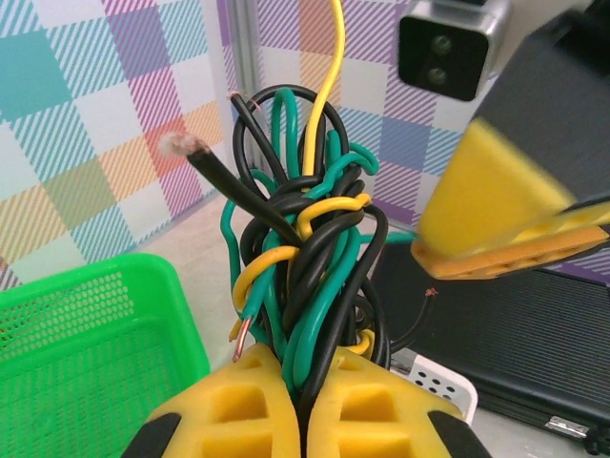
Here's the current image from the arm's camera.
Which of these is closer to the viewer: the surface at (552,29) or the surface at (503,436)?
The surface at (552,29)
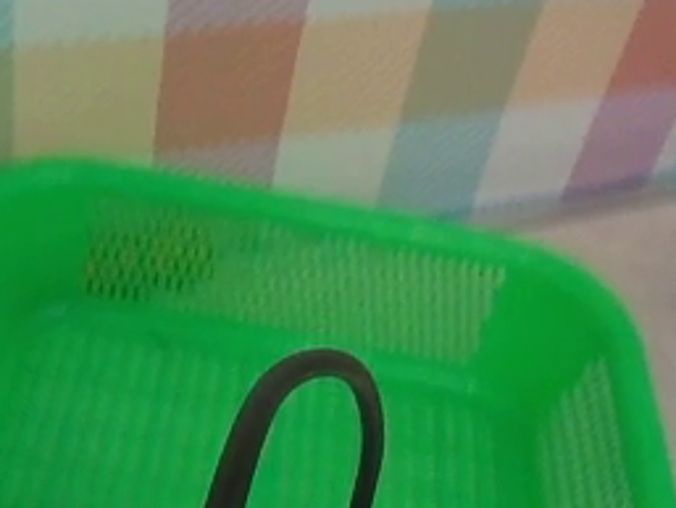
Which of these is closer to the viewer: the surface at (503,501) or the surface at (411,135)?
The surface at (503,501)
